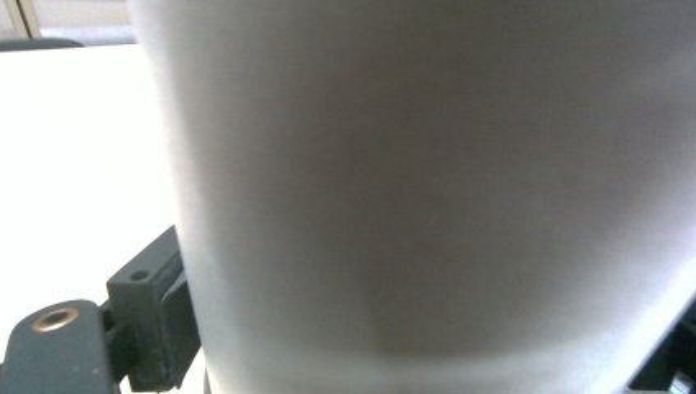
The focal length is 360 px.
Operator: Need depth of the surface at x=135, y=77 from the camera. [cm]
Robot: 39.3 centimeters
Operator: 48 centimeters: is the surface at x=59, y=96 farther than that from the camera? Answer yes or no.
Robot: no
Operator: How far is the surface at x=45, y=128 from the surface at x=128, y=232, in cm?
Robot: 14.5 centimeters
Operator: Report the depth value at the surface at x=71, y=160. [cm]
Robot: 28.3 centimeters
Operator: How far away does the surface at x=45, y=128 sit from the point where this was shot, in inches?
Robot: 11.9 inches
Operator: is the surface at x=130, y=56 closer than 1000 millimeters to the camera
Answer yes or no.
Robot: yes
